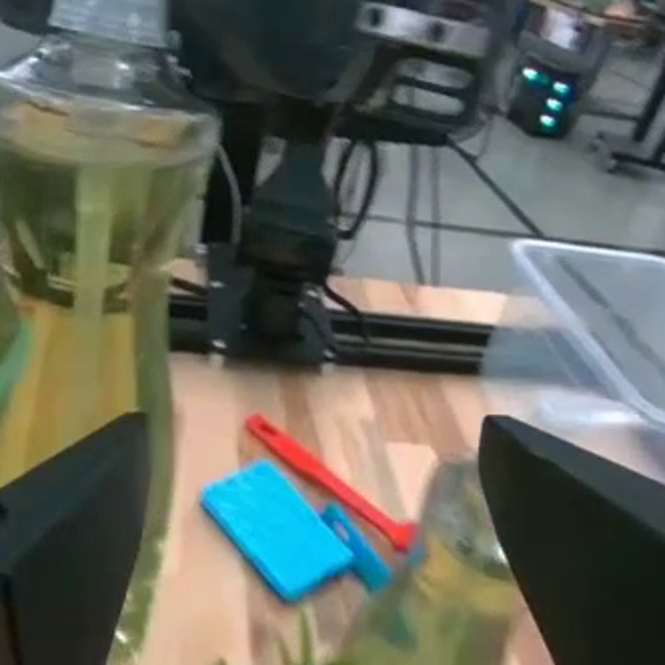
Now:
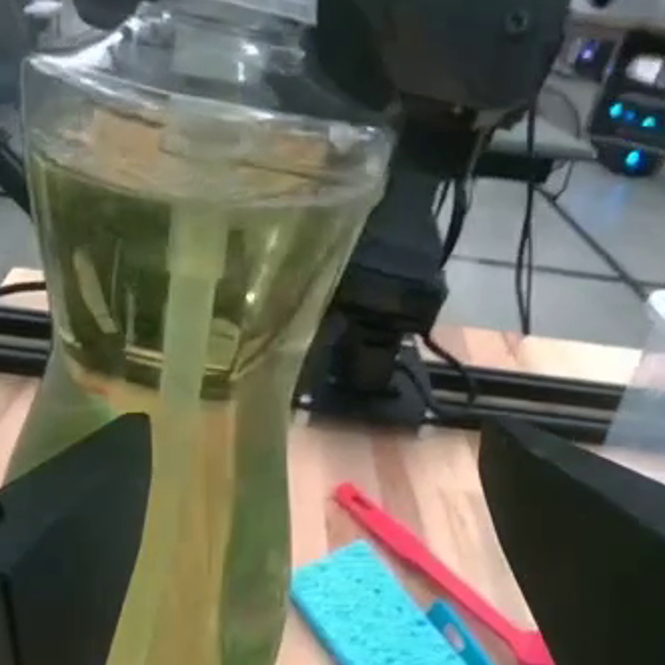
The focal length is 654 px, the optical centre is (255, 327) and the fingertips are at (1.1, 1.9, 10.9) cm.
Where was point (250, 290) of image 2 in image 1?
[131, 227]
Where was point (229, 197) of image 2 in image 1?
[113, 160]
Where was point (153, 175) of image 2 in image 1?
[62, 146]
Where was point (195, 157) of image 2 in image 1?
[89, 134]
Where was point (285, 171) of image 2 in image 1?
[147, 142]
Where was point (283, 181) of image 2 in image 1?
[147, 149]
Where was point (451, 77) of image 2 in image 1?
[271, 76]
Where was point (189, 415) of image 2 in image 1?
[94, 326]
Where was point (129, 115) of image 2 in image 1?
[44, 108]
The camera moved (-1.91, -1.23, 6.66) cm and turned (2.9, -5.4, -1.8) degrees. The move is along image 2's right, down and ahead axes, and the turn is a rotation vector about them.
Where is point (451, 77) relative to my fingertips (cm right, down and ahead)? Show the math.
Same point in image 1: (271, 76)
Lens distortion: small
Corrected for the turn = (271, 76) rotated by (-2.9, 5.4, 1.8) degrees = (339, 113)
Parallax in x = 339 - 451 = -112 px
Pixels from centre = 339 - 255 = 84 px
Depth = (focal length × move right - pixels from centre × move ahead) / parallax = (654 × (-1.91) - 84 × 6.66) / (-112) = (-1249.14 - 559.44) / (-112) = -1808.58 / (-112) = 16.1 cm
Right of the camera = (x - centre x) × depth / focal length = (451 - 255) × 16.1 / 654 = 4.8 cm
Down from the camera = (y - centre y) × depth / focal length = (77 - 327) × 16.1 / 654 = -6.2 cm
From the fingertips = (right, down, depth) - fingertips = (4.8, -6.2, 16.1) - (1.1, 1.9, 10.9) = (3.7, -8.1, 5.2) cm
Would closing now pinch that exact spot? no
